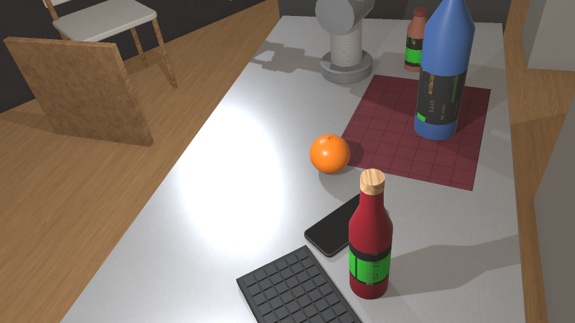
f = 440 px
Tell me the distance between the spot at pixel x=197, y=150 and the bottle located at x=415, y=40. Give it in meters. Use a full sentence.
The spot at pixel x=197, y=150 and the bottle located at x=415, y=40 are 0.591m apart.
Checking: how far is the spot at pixel x=345, y=219 from my camera right now (meters)? Use a full sentence.
In camera coordinates, the spot at pixel x=345, y=219 has a depth of 0.787m.
How distant is the spot at pixel x=482, y=34 from the spot at pixel x=345, y=219 (meters)? Use a full sentence.
A string stretched from the spot at pixel x=345, y=219 to the spot at pixel x=482, y=34 would measure 0.800m.
Using depth, how far is the spot at pixel x=504, y=252 from the spot at pixel x=325, y=240 (meters)? Use a full sentence.
The estimated distance from the spot at pixel x=325, y=240 to the spot at pixel x=504, y=252 is 0.288m.
Pick the nearer of the bottle located at x=415, y=40 and the spot at pixel x=290, y=303. Use a full sentence.
Looking at the bottle located at x=415, y=40 and the spot at pixel x=290, y=303, the camera sits closer to the spot at pixel x=290, y=303.
At what distance from the camera does the spot at pixel x=482, y=34 appear (meters)? Use a full sentence.
The camera sees the spot at pixel x=482, y=34 at a depth of 1.257m.
In this image, which is closer: the spot at pixel x=325, y=240 or the spot at pixel x=197, y=95? Use a full sentence.
Between the spot at pixel x=325, y=240 and the spot at pixel x=197, y=95, the lens is nearest to the spot at pixel x=325, y=240.
At what distance from the camera does the spot at pixel x=504, y=252 appear (meters)? Use a full sentence.
From where the picture was taken, the spot at pixel x=504, y=252 is about 0.713m away.
